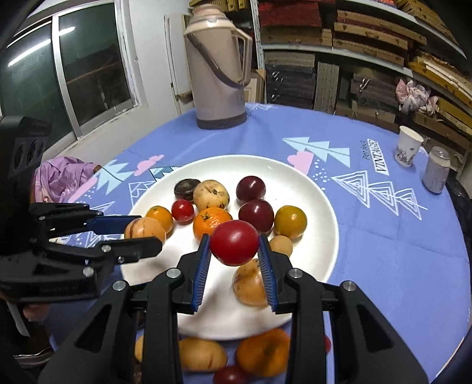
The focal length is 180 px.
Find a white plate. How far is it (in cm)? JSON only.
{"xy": [306, 197], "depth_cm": 22.5}
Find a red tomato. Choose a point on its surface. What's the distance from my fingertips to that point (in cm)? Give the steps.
Where the fingertips would meet: pixel (234, 244), depth ≈ 12.9 cm
Red tomato: pixel (234, 242), depth ≈ 10.2 cm
Ahead = object depth - fingertip depth = 10.2 - 12.9 = -2.7 cm
Right of the fingertips ≈ 0.0 cm
Down from the fingertips ≈ -0.9 cm
Distance = √(ahead² + right² + down²) = √((-2.7)² + 0.0² + (-0.9)²) = 2.8 cm
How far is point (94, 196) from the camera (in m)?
0.32
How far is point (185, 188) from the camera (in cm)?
25.2
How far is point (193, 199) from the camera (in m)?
0.23
